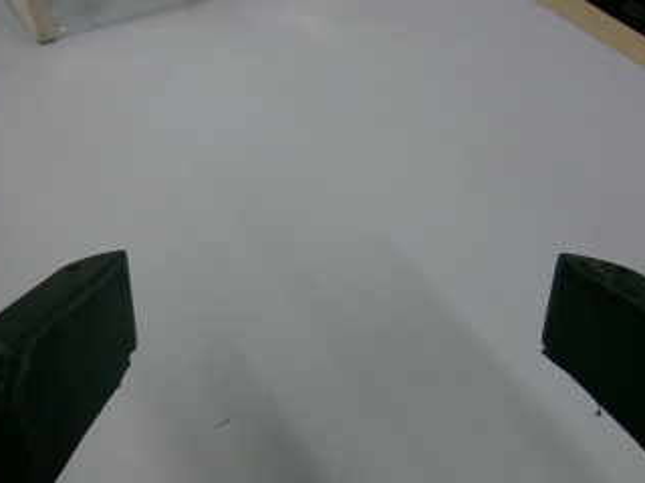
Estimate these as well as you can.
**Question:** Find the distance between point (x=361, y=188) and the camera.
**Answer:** That's 0.232 m.

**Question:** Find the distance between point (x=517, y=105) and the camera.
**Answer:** That's 0.289 m.

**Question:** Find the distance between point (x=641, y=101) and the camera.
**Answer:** That's 0.311 m.

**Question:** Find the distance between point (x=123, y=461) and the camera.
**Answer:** That's 0.150 m.

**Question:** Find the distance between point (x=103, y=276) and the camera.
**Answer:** That's 0.075 m.

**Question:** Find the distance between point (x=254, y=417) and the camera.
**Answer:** That's 0.164 m.

